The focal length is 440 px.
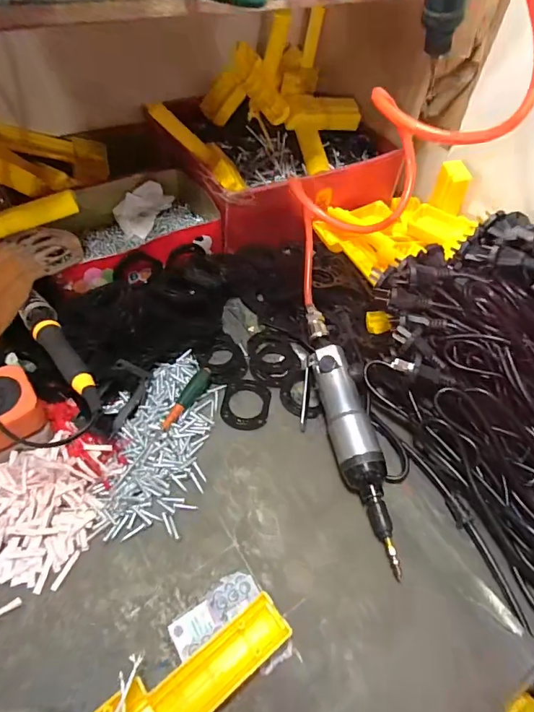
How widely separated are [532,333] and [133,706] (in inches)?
17.32

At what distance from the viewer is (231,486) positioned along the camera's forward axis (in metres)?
0.414

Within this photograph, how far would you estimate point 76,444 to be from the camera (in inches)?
15.99

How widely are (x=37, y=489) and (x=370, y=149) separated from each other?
0.620 m

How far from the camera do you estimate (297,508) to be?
15.98 inches

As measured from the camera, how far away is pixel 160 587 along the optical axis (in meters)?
0.360

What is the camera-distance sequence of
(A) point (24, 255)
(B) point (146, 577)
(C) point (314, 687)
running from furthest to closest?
(A) point (24, 255) → (B) point (146, 577) → (C) point (314, 687)

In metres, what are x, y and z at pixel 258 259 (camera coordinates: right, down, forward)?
(-0.011, -0.127, 0.573)

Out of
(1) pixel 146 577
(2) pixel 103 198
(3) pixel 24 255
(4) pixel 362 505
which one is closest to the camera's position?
(1) pixel 146 577

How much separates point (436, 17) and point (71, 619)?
62.0 centimetres

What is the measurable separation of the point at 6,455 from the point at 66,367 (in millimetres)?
95

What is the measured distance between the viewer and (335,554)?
386mm

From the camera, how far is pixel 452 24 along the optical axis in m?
0.427

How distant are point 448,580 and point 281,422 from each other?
19.8 centimetres

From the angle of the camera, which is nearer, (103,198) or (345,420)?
(345,420)

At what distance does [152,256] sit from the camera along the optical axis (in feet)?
1.641

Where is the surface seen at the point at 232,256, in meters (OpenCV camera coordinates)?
(-0.043, -0.126, 0.554)

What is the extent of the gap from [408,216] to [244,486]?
0.461 metres

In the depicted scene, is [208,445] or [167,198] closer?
[208,445]

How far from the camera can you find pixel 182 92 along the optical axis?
636 mm

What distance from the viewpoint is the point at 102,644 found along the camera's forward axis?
33.3cm

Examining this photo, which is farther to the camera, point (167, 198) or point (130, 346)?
point (167, 198)

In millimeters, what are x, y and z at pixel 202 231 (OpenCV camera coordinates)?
(-78, -151, 527)
